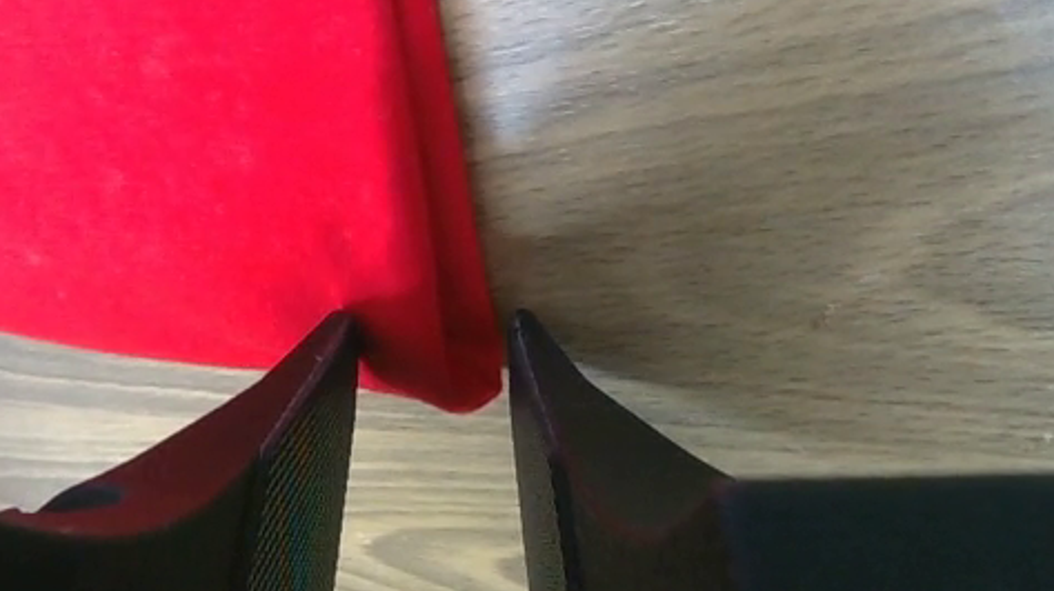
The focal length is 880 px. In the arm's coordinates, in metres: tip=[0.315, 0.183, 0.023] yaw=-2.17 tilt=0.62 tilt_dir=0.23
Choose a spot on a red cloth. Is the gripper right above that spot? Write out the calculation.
Red cloth: at (98, 76)
Going straight down, the gripper lands at: (428, 331)
Error right in the image ≈ -0.063 m
Error up in the image ≈ 0.038 m
Image right, in the arm's axes = (cos(yaw), sin(yaw)) = (cos(-2.17), sin(-2.17)) = (-0.564, -0.826)
Image up, in the arm's axes = (-sin(yaw), cos(yaw)) = (0.826, -0.564)
Move = error right × image right + error up × image up = -0.063 × (-0.564, -0.826) + 0.038 × (0.826, -0.564) = (0.067, 0.031) m
Goal = tip + move = (0.315, 0.183) + (0.067, 0.031) = (0.382, 0.214) m
Length of the move = √(0.067² + 0.031²) = 0.074 m
Lined up (within 0.02 m)? 0.074 ≥ 0.02, so no
